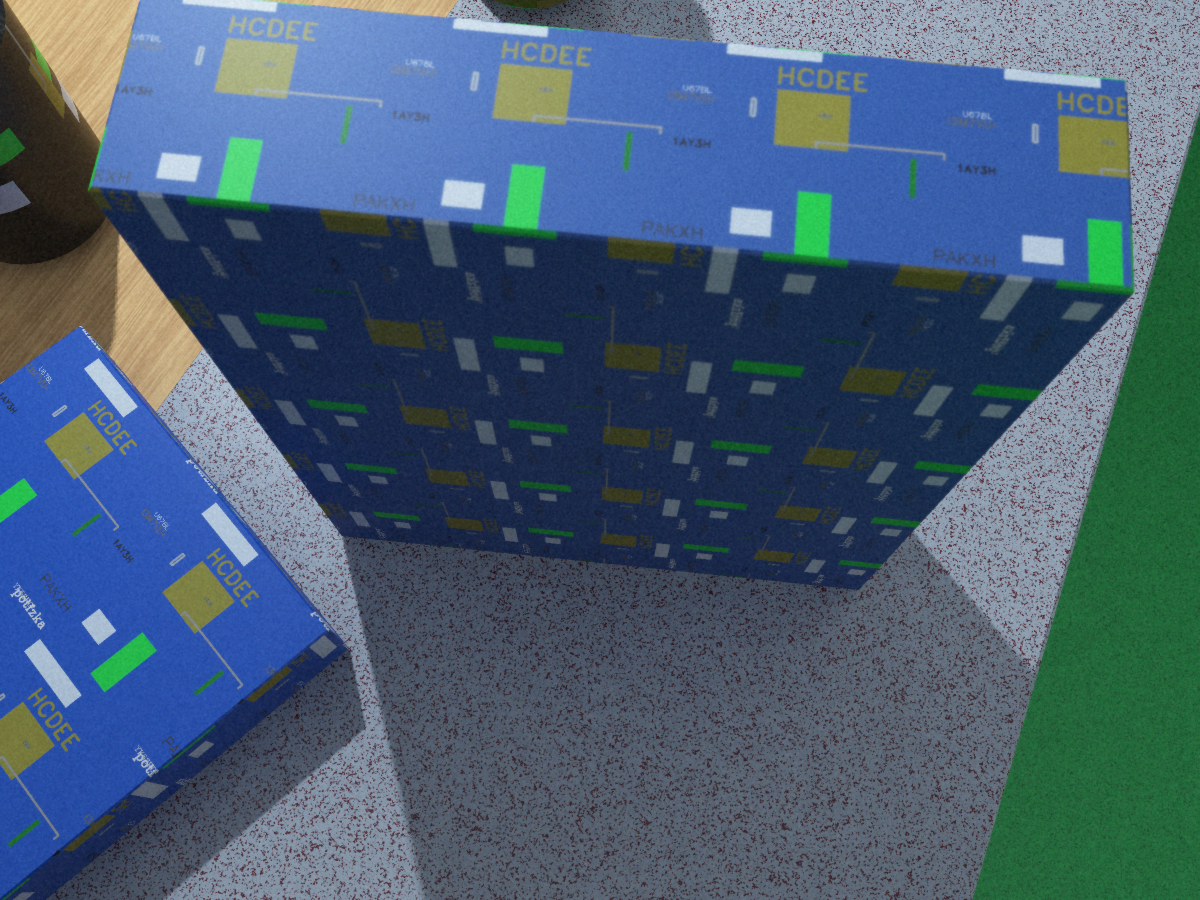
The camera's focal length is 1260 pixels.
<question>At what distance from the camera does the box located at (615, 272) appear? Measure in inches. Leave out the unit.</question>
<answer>10.9</answer>
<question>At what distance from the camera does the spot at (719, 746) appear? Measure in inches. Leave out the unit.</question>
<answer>20.0</answer>
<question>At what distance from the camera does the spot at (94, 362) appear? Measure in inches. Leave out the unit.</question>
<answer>20.3</answer>
